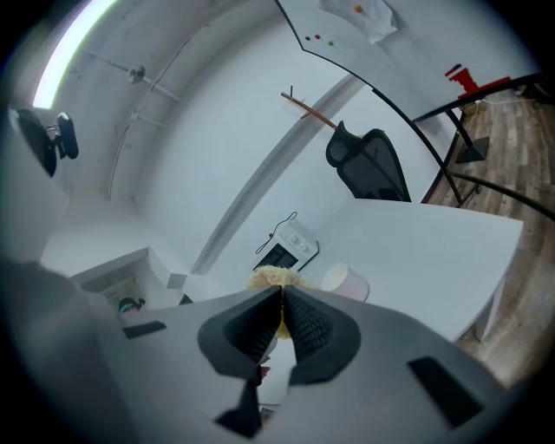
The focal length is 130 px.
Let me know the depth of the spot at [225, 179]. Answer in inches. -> 43.1
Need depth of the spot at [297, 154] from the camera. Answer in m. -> 1.096
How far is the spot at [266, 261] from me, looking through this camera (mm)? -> 772
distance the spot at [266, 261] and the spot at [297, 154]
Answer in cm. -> 93.4
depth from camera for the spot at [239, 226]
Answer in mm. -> 1304
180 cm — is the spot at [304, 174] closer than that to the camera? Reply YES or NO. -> YES
